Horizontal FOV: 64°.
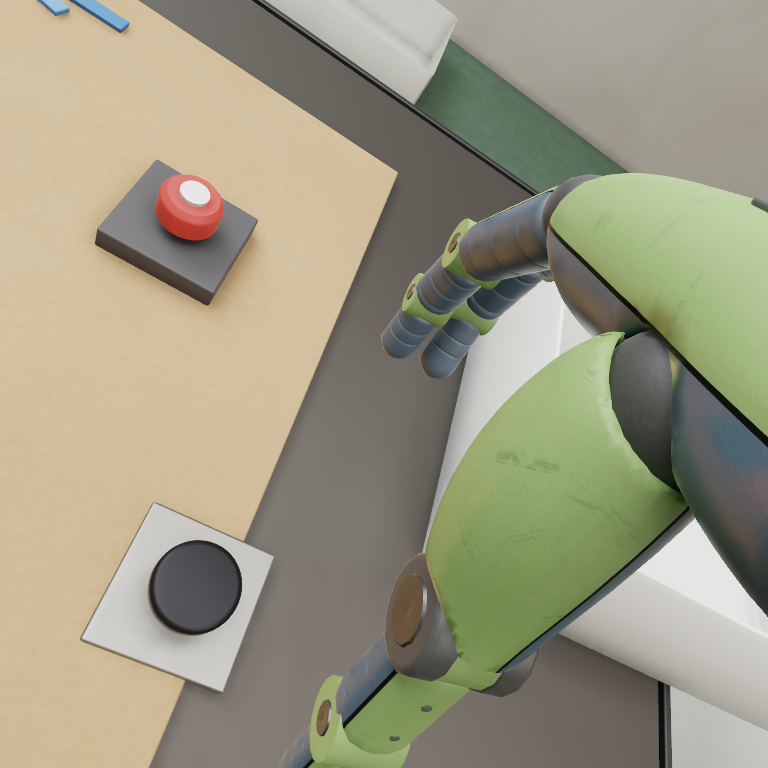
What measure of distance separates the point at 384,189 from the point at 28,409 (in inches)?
15.64

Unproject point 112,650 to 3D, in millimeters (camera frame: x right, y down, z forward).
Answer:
(-149, 146, 336)

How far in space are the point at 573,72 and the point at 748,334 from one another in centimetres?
269.5

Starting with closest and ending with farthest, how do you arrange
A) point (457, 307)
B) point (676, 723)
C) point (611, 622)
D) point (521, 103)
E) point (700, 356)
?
point (700, 356), point (457, 307), point (611, 622), point (676, 723), point (521, 103)

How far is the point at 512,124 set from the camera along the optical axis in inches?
91.68

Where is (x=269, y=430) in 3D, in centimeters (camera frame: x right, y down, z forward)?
(-8.3, 3.4, 44.4)

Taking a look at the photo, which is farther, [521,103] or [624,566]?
[521,103]

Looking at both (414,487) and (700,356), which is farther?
(414,487)

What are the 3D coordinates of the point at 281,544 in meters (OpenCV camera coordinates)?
(-0.070, 0.110, 0.421)

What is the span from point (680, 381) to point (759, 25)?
2.690m

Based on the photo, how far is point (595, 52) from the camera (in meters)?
2.302

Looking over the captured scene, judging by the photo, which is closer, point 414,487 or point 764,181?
point 414,487

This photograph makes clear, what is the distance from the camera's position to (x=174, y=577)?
34.1cm

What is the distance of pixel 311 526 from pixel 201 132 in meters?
0.357

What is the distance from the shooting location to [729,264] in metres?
0.073

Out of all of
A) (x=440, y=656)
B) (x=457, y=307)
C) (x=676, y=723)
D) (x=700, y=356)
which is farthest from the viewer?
(x=676, y=723)

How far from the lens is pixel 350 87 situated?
0.695m

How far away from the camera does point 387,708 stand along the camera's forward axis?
114 millimetres

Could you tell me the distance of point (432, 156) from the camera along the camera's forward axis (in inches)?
28.03

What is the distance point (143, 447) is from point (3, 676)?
5.57 inches

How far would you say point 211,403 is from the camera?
16.98 inches

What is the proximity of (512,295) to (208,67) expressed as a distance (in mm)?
512

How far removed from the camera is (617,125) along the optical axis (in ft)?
8.166
